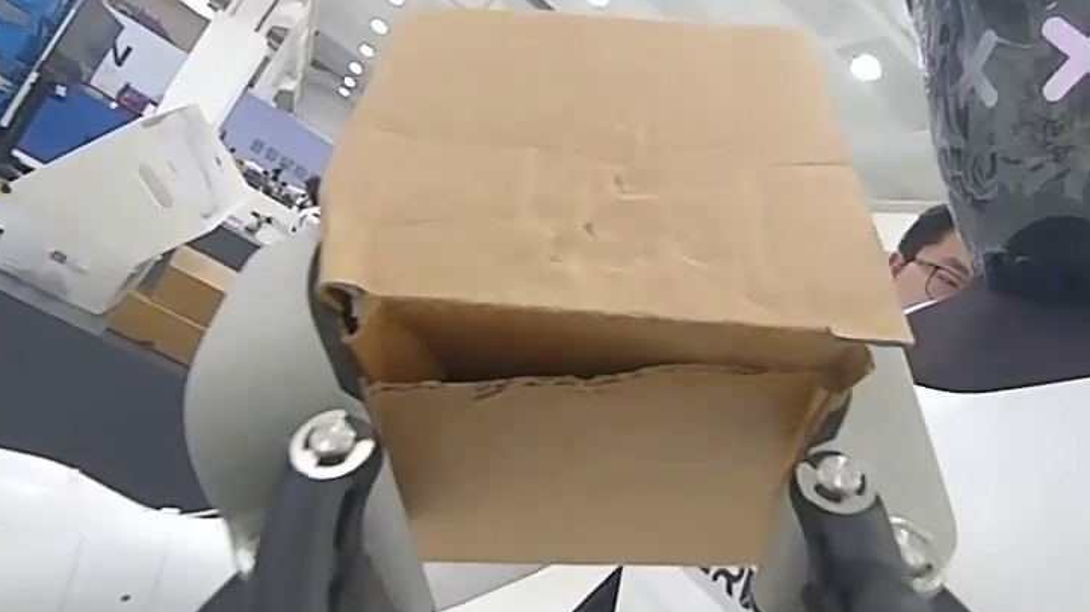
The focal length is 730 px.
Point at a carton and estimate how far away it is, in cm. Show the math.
Location: (593, 201)
Endpoints: (318, 285), (891, 291)
Size in the image = √((891 - 318)² + (291 - 285)²) = 573 px
Real size ≈ 7.9 cm
Distance from the camera = focal length × real size / size in the image = 730 × 7.9 / 573 = 10.1 cm
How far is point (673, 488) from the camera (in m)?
0.117
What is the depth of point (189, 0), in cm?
707.5
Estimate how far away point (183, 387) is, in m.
1.115
